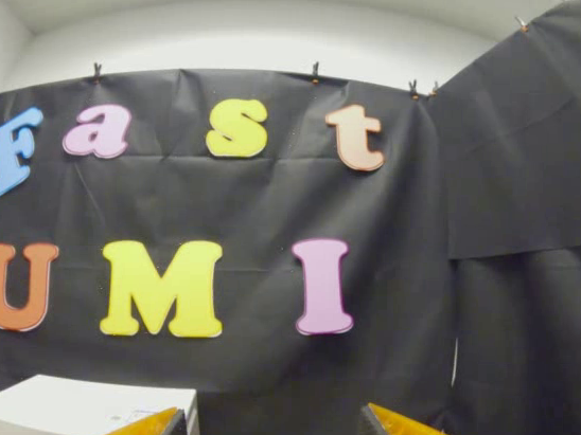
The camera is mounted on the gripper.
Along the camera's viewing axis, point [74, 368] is 74.3 cm out.
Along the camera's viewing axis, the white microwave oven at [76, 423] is 37.4 cm out.
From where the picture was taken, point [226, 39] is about 127.7 cm away.
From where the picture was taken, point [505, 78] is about 78.6 cm away.
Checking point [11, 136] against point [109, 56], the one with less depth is point [11, 136].
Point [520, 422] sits 56.3 cm from the camera.
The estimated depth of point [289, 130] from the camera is 107.8 cm.
